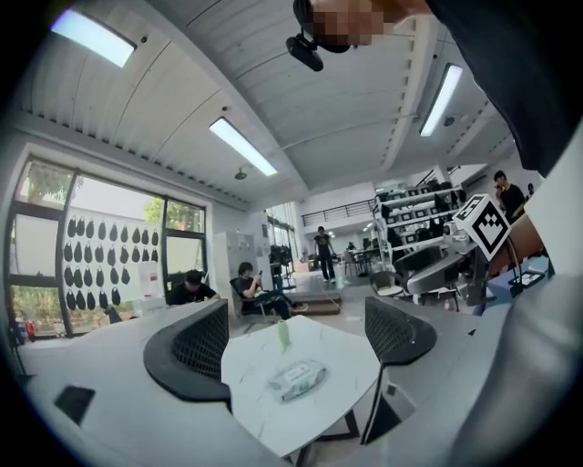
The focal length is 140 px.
When point (281, 191) and point (175, 195) are compared by distance to the camera, the closer is point (175, 195).
Relative to the camera, point (316, 215) sits at a depth of 4.2 m.
The scene depth at point (361, 332) is 1.4 m.
The distance from the camera to point (229, 164) is 2.1 m.
The distance between the lens and point (269, 206) is 3.5 m.
The camera's distance to point (353, 146) comes out to 2.3 m.
